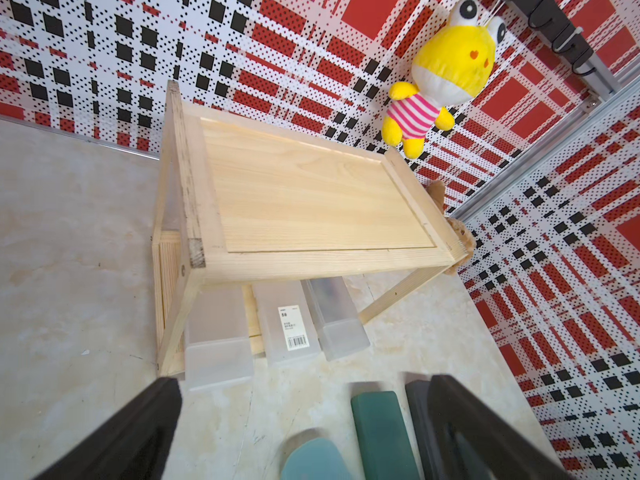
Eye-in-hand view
Measured from the camera, the farther of point [300, 62] and point [126, 311] is point [300, 62].
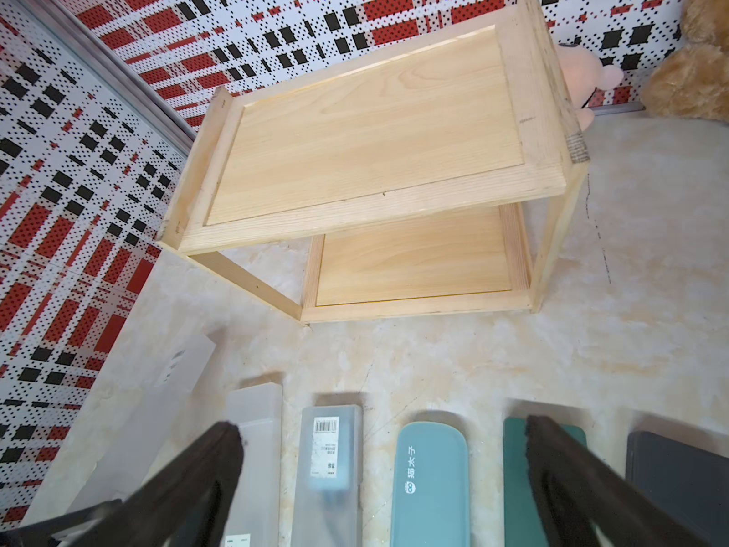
Measured from the camera, the farther of point [689, 241] and point [454, 93] is point [689, 241].
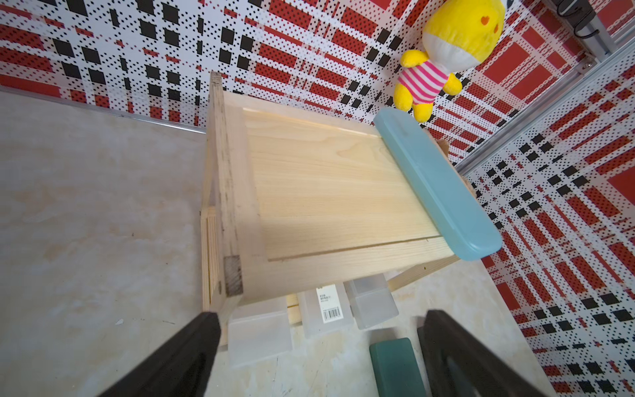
Measured from the camera, the farther of point [412, 184] and point [93, 143] is point [93, 143].
